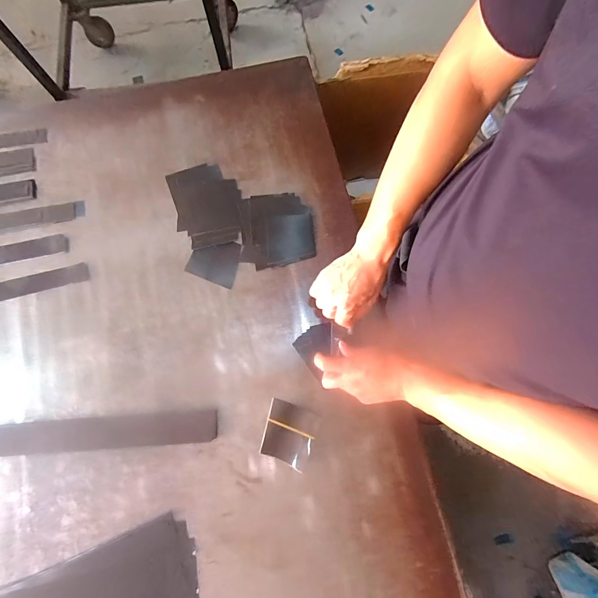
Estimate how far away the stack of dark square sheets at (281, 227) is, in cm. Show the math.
Edge pixels: (282, 193), (282, 266)
Actual span ≈ 14.4 cm
Span in the image = 266 − 193 = 73 px
Focal length ≈ 310 px
Depth = focal length × actual span / span in the image = 310 × 14.4 / 73 = 61.2 cm
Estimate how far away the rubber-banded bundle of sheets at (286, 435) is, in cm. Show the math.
Edge pixels: (298, 405), (281, 461)
Actual span ≈ 10.0 cm
Span in the image = √((298 − 281)² + (461 − 405)²) = 59 px
Depth = focal length × actual span / span in the image = 310 × 10.0 / 59 = 52.5 cm
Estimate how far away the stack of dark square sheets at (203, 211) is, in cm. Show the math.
Edge pixels: (198, 165), (216, 245)
Actual span ≈ 16.6 cm
Span in the image = √((216 − 198)² + (245 − 165)²) = 82 px
Depth = focal length × actual span / span in the image = 310 × 16.6 / 82 = 62.8 cm
